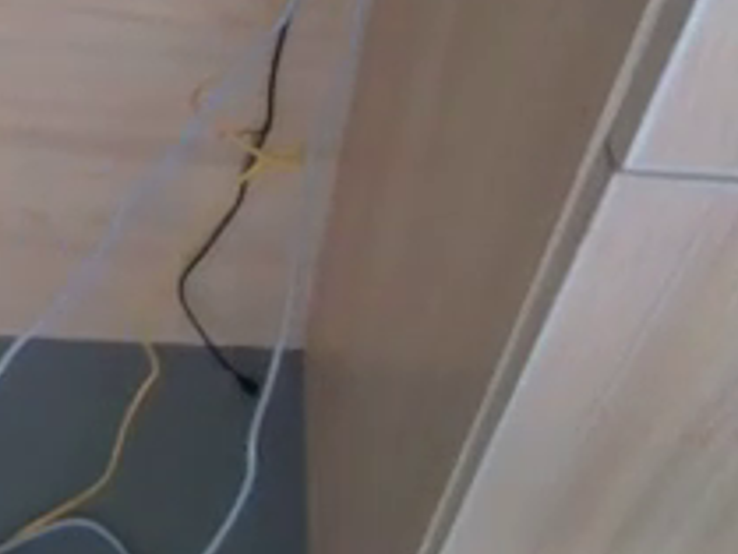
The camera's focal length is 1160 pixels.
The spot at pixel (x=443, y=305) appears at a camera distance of 0.692 m.
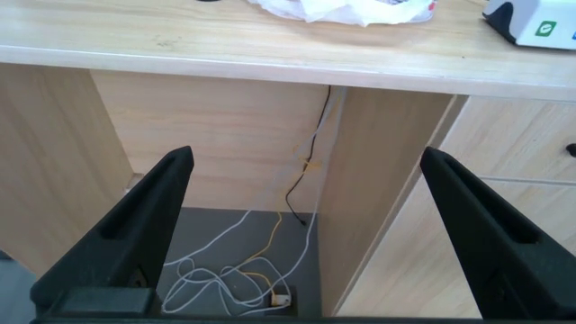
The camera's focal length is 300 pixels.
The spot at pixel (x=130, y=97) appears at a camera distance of 0.926 m.
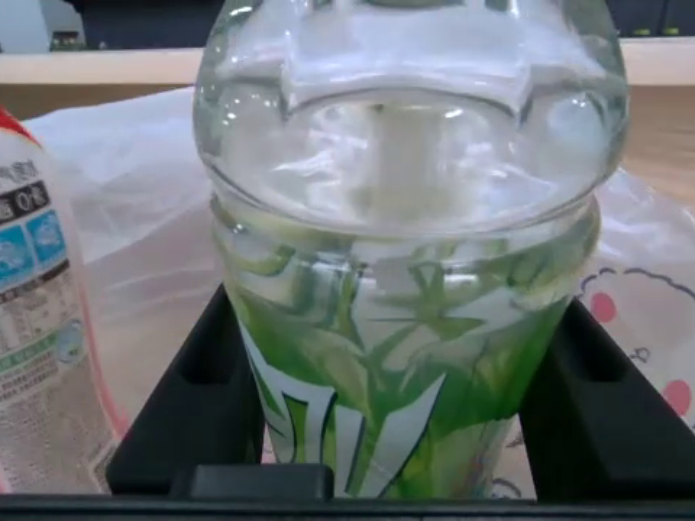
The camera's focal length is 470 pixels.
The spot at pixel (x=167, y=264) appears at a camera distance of 0.262 m.
